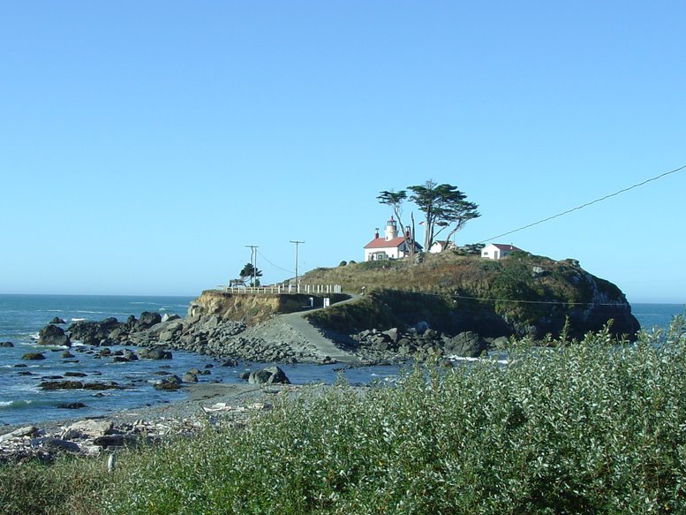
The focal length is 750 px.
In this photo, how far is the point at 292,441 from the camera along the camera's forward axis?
23.1 feet

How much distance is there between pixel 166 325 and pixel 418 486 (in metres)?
62.1

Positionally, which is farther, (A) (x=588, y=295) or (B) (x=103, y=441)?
(A) (x=588, y=295)

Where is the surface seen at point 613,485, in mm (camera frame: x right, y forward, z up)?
(1963, 5454, -1659)

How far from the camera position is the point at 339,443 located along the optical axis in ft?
22.0

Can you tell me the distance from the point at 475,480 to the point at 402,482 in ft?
2.17

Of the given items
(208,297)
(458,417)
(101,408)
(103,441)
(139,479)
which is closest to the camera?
(458,417)

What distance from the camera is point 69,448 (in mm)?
16770

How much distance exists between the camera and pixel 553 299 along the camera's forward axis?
227ft

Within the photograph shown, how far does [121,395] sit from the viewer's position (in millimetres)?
33591

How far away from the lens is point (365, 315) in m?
58.9

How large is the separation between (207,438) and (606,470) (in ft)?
15.0

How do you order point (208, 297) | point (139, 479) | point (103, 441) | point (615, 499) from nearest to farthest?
point (615, 499)
point (139, 479)
point (103, 441)
point (208, 297)

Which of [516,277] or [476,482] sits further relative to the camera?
[516,277]

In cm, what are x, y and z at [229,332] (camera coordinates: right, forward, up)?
(-886, 5827, -590)

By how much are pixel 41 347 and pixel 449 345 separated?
32245 mm

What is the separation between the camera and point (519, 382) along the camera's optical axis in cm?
673

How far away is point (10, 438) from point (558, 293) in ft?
190

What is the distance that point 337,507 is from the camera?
5.92m

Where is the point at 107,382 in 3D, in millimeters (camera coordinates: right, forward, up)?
(-11871, 37161, -6319)

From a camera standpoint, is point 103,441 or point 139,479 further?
point 103,441

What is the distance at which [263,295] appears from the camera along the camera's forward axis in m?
63.7

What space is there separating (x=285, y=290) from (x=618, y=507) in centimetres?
6244
